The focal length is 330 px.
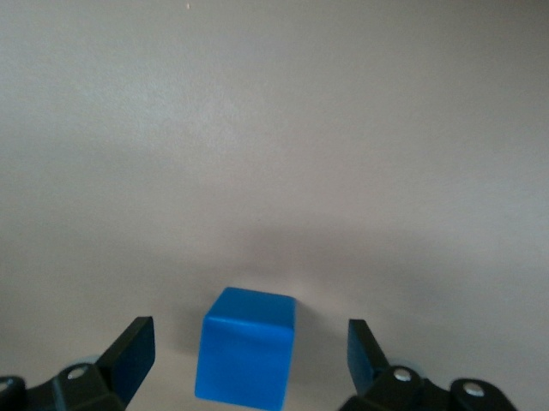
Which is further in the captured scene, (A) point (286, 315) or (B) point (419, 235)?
(B) point (419, 235)

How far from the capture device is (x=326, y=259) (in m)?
0.217

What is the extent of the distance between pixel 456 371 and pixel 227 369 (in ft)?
0.502

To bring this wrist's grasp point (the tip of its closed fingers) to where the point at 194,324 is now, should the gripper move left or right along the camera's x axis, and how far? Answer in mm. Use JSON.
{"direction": "left", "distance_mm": 45}

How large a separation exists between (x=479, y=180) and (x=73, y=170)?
10.41 inches

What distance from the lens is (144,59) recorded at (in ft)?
0.699

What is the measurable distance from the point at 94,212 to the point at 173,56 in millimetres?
116

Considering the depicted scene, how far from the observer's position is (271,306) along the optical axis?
201mm

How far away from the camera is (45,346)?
23.3cm

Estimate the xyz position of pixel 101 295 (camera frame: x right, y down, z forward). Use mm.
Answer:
(-121, 62, 227)

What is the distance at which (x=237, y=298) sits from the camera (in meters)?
0.204

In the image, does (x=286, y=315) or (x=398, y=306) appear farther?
(x=398, y=306)

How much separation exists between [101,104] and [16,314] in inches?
6.31

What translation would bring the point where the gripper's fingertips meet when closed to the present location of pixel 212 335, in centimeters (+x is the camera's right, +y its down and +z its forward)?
(-2.3, 0.8, 1.1)

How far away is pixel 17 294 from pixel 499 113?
0.343m

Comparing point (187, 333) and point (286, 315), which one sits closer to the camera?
point (286, 315)

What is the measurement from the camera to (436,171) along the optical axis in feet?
0.683

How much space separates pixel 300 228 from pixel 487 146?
0.127 meters

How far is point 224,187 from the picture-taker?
21.7 centimetres

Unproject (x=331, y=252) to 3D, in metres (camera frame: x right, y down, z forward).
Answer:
(0.036, 0.030, 0.216)

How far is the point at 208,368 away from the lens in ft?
0.577

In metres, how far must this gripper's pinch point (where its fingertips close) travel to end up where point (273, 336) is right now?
0.016

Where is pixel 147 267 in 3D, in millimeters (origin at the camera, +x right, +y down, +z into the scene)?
(-87, 41, 224)

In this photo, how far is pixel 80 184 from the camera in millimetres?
222

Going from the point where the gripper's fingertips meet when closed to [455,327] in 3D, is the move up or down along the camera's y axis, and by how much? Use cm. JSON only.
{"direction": "down", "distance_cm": 1.9}
